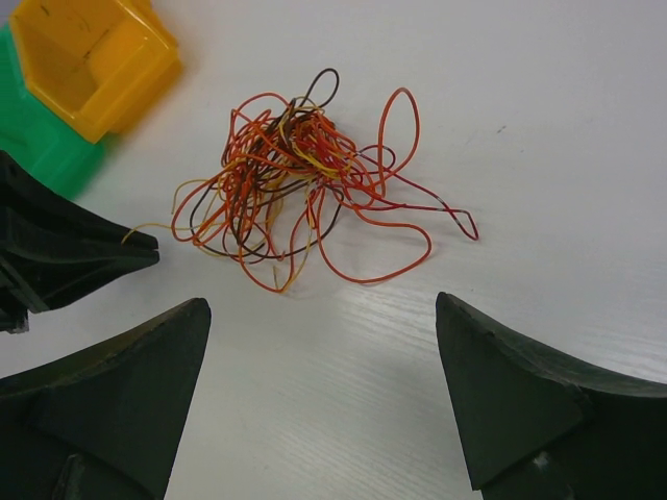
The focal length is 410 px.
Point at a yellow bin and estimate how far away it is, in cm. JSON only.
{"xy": [98, 57], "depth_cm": 47.7}
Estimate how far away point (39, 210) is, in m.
0.24
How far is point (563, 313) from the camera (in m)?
0.20
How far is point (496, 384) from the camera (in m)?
0.09
